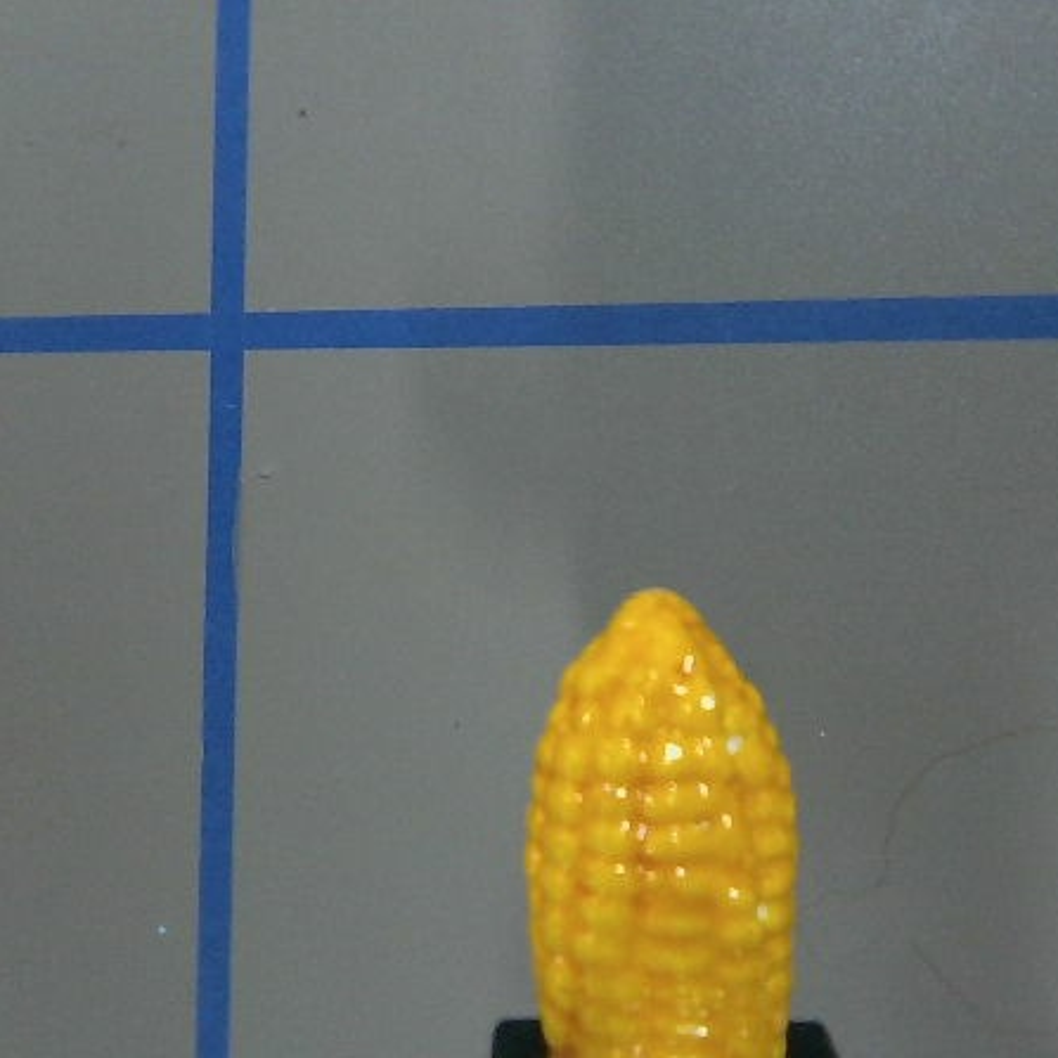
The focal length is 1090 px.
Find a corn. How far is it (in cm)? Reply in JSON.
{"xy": [661, 820], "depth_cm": 13.8}
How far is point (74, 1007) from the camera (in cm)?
31.0
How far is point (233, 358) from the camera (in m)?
0.295
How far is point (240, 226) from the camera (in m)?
0.294
